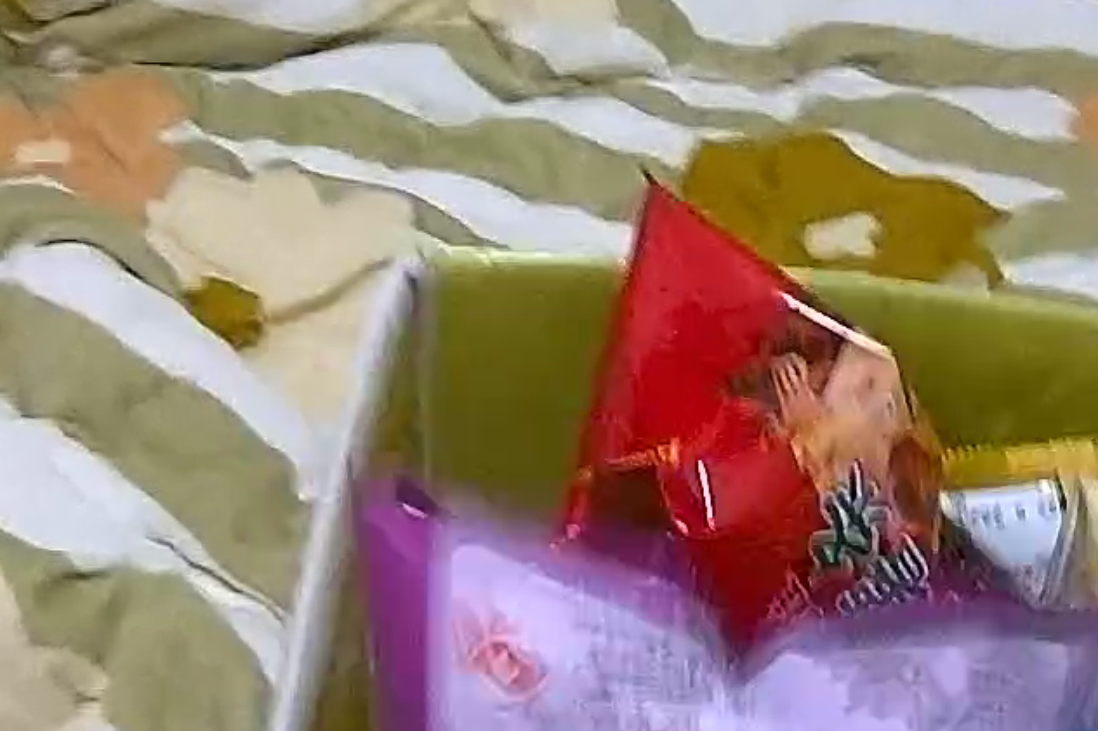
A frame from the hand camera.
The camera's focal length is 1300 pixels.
Would the robot find the red packet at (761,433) narrow enough for its fingers, which open to 19 centimeters? -> Yes.
Centring the red packet horizontally in the frame: does it need to travel right or left? -> Left.
